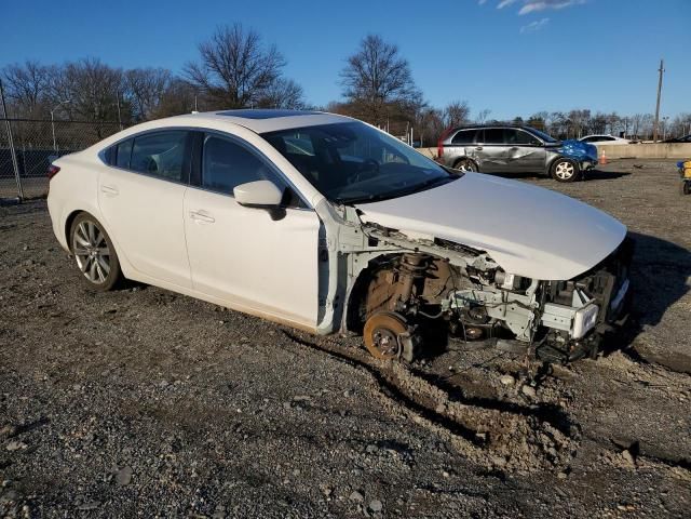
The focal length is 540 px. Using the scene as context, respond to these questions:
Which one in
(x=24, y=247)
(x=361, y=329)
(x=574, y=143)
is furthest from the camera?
(x=574, y=143)

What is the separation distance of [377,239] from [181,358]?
1.64 metres

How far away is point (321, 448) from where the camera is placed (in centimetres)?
273

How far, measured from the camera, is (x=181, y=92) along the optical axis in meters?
43.3

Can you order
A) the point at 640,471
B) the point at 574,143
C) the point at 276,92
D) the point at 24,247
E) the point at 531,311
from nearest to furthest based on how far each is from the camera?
1. the point at 640,471
2. the point at 531,311
3. the point at 24,247
4. the point at 574,143
5. the point at 276,92

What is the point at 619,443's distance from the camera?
274 cm

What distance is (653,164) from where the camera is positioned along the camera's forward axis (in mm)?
21734

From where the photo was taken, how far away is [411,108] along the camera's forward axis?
4447cm

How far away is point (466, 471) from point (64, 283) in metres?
4.58

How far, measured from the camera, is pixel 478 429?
2.88m

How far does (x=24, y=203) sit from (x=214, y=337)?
31.2ft

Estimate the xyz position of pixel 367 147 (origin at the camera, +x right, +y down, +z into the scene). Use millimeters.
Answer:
(180, -908, 4387)

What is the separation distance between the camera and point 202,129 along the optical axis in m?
4.15

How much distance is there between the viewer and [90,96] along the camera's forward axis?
42.8 meters

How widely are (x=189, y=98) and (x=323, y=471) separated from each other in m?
42.8

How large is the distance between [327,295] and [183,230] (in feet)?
4.23

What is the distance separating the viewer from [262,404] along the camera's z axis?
315cm

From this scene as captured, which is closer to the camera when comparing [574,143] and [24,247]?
[24,247]

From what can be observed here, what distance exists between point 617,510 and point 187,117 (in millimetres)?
3963

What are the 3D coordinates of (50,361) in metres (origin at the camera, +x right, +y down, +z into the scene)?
(-2.07, 0.72, 3.79)

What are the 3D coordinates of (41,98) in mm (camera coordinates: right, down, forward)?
(-25030, -13204, 44469)

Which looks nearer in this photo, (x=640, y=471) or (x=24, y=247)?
(x=640, y=471)

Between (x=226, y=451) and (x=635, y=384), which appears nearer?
(x=226, y=451)
